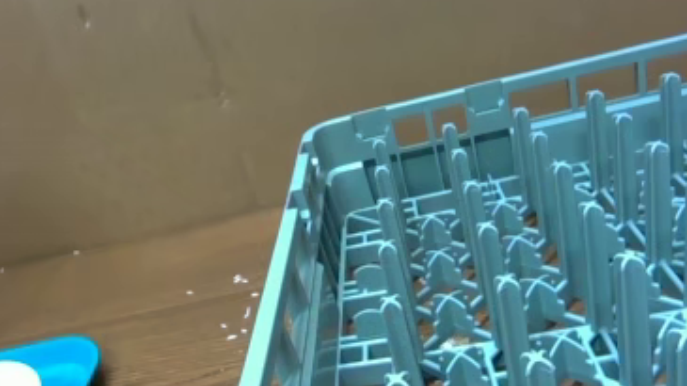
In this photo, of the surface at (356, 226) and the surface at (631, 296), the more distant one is the surface at (356, 226).
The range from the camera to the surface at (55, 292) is 59 cm.
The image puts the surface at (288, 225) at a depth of 35 cm.
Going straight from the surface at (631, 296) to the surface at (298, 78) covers 40 cm.
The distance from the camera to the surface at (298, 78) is 59 cm.
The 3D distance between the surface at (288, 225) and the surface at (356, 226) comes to 17 cm.
